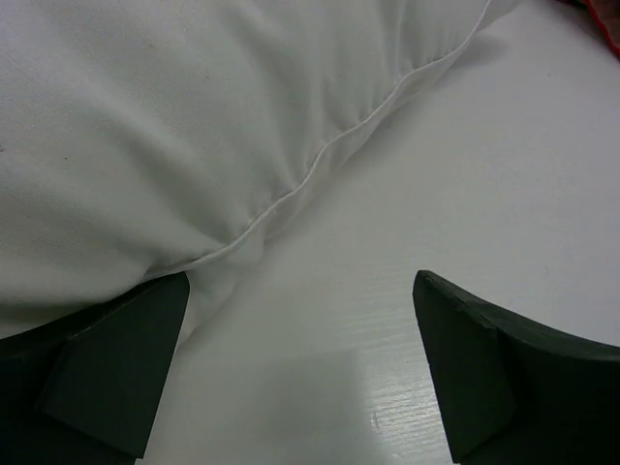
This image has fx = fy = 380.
I need to line up with the pillow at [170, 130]. How far sideways? No need to be exact. Use a full sentence. Taken left-right from the claw, the pillow is located 34 mm left.
What forward advance puts the fingertips level with the pillow? No need to be exact. Use a full sentence. In the gripper's forward direction, the gap from the tips to the pillow measures 8 mm.
